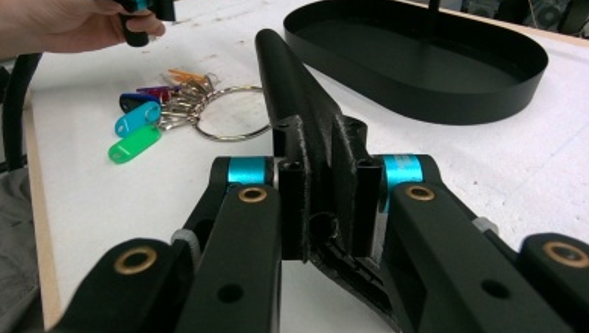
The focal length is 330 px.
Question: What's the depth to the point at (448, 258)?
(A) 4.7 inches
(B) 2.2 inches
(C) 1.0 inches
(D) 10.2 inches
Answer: B

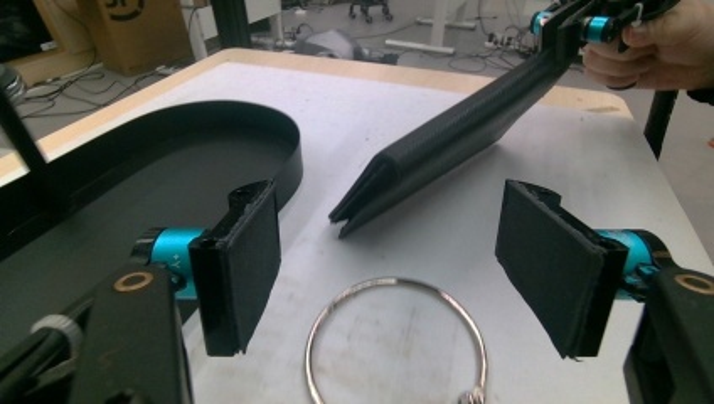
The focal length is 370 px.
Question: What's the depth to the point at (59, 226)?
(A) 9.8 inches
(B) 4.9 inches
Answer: A

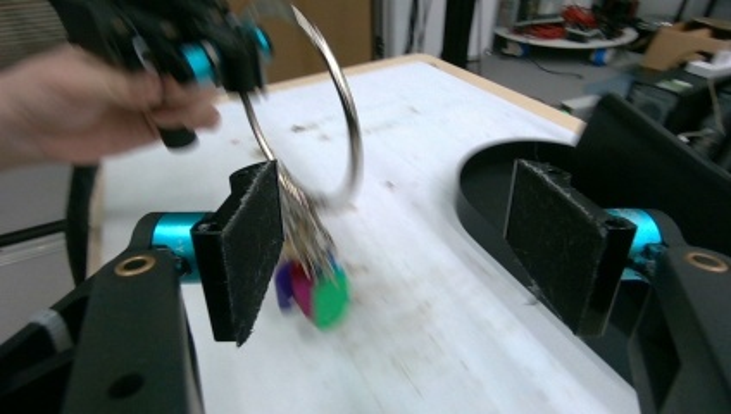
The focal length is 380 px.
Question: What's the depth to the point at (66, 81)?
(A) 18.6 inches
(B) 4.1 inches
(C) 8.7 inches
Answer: C

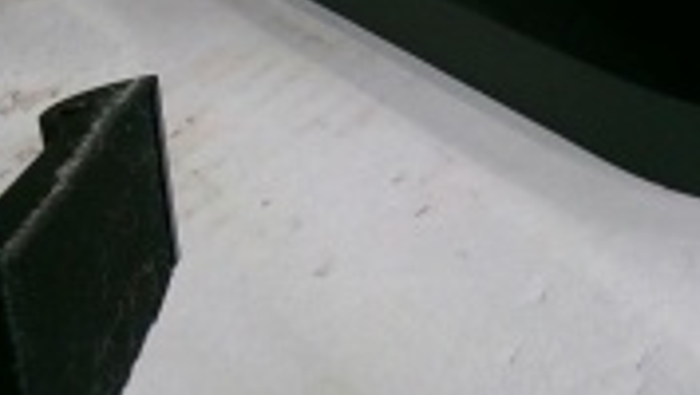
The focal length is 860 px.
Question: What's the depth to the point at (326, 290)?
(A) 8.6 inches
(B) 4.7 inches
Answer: A

